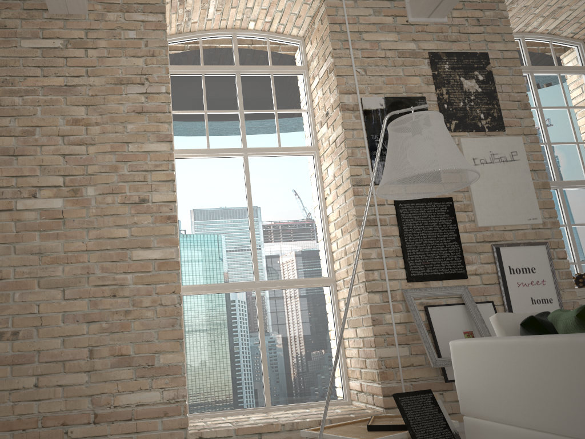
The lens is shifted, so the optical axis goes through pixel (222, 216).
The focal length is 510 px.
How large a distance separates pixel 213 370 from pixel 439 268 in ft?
6.63

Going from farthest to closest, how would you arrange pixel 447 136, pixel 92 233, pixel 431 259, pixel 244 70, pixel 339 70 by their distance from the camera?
1. pixel 244 70
2. pixel 339 70
3. pixel 431 259
4. pixel 92 233
5. pixel 447 136

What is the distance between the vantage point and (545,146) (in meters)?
5.31

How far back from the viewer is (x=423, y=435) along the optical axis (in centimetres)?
289

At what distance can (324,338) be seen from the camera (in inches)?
177

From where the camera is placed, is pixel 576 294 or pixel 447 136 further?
pixel 576 294

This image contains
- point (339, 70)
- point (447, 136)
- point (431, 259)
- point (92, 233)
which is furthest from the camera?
point (339, 70)

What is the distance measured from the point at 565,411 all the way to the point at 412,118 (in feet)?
4.44

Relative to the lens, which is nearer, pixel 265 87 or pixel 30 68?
pixel 30 68

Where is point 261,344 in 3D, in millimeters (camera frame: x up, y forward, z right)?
(-1106, 4402, 338)

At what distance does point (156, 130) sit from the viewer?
4.06m

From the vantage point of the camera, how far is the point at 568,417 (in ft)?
6.66

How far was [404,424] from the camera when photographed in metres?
3.05

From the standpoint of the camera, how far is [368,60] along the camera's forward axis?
447cm

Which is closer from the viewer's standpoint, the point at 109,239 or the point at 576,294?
the point at 109,239

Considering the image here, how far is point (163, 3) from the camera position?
437cm

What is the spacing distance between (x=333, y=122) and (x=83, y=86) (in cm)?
215

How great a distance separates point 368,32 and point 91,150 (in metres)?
2.65

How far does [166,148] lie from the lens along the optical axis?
13.2ft

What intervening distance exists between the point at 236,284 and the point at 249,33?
2.55m

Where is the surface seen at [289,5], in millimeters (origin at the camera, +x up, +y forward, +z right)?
(1981, 4774, 634)

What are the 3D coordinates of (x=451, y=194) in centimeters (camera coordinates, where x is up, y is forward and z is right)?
(19, 426, 192)

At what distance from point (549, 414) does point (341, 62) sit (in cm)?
319
